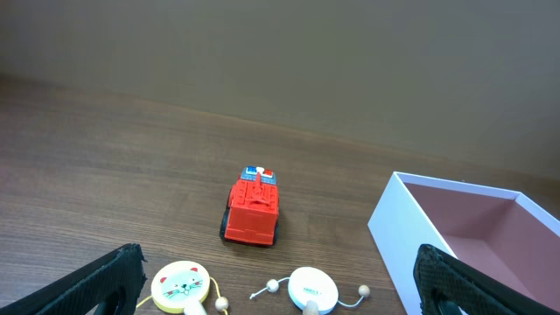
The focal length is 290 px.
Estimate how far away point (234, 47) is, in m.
0.549
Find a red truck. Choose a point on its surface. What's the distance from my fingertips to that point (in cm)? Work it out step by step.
Where the fingertips would meet: pixel (277, 258), depth ≈ 9.5 cm
Red truck: pixel (249, 221), depth ≈ 28.0 cm
Ahead = object depth - fingertip depth = 28.0 - 9.5 = 18.5 cm
Right of the fingertips ≈ -2.9 cm
Down from the fingertips ≈ 2.9 cm
Straight-line distance = sqrt(ahead^2 + right^2 + down^2) = sqrt(18.5^2 + (-2.9)^2 + 2.9^2) = 18.9 cm
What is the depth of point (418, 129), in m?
0.636
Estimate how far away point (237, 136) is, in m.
0.547
